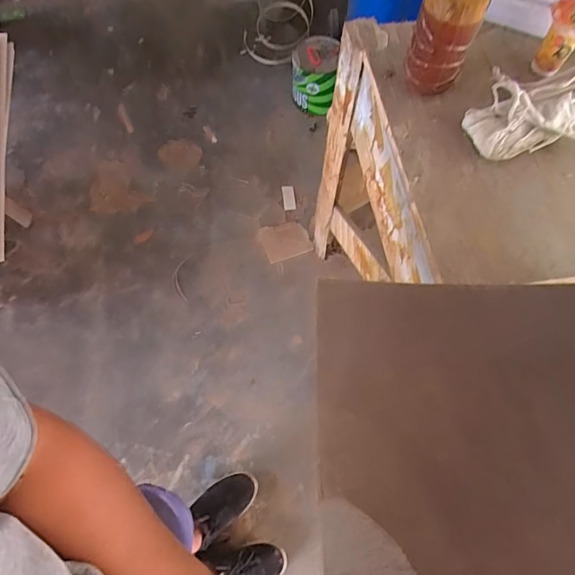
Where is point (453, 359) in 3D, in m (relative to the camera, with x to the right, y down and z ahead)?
(0.178, 0.077, 0.480)

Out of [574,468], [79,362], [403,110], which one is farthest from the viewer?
[79,362]

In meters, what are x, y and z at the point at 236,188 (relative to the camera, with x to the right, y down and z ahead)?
(-0.186, -0.363, 1.630)

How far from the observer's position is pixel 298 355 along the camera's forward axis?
1.376 metres

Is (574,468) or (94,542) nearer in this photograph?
(94,542)

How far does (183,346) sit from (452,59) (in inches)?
42.10

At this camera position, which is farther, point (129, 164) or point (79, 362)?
point (129, 164)

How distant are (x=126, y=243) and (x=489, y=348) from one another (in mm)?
1339

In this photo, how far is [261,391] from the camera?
1.325 m

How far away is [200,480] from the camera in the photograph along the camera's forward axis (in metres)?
1.228

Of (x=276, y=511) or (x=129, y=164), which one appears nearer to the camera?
(x=276, y=511)

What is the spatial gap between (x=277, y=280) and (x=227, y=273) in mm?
169

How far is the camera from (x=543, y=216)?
623 mm

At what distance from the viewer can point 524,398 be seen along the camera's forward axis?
47.8cm

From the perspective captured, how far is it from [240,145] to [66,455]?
5.147 feet

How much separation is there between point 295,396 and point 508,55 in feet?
3.194

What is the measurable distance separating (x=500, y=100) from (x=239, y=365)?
0.995 meters

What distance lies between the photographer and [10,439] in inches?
11.76

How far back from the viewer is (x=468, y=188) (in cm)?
65.0

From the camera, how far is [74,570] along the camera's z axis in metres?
0.317

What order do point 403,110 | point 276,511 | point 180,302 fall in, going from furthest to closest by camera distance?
point 180,302 > point 276,511 > point 403,110

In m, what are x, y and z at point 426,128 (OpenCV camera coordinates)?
(0.217, -0.250, 0.694)

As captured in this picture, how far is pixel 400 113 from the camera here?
0.701 m
